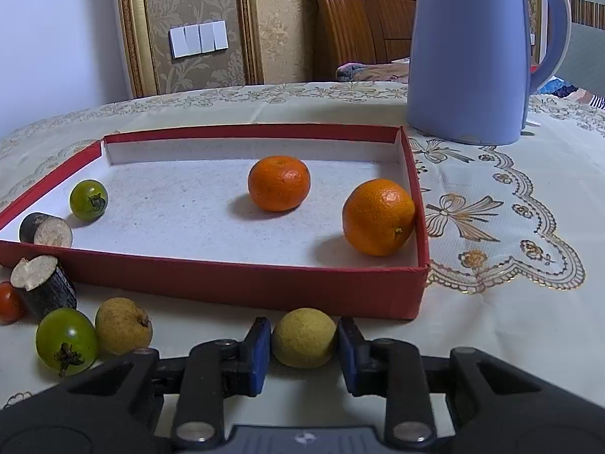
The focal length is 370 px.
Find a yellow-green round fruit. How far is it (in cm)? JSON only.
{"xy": [302, 343], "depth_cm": 13.4}
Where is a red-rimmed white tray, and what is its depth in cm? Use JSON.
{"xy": [180, 229], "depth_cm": 25.4}
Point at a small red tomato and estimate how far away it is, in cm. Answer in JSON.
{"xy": [7, 305], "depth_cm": 17.3}
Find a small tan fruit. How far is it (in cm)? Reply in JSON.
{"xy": [123, 325], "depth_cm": 15.5}
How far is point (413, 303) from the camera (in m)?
0.17
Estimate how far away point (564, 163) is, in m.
0.32
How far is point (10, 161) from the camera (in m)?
0.46
